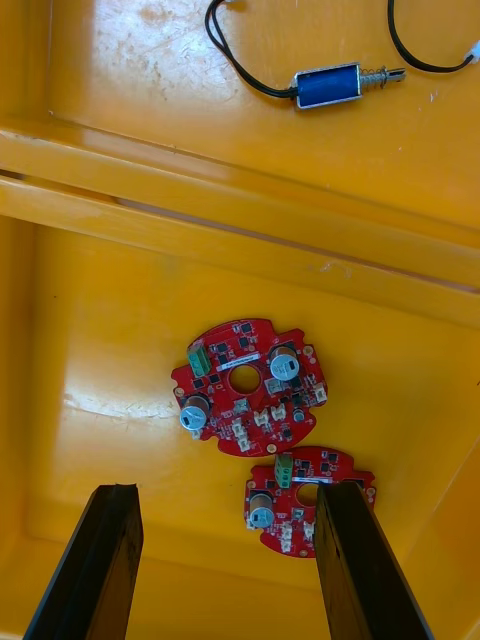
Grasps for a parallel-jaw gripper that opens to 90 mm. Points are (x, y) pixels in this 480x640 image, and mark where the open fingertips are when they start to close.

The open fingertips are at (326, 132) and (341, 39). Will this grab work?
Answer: Yes

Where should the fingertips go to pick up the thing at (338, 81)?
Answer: [[328, 42], [334, 130]]

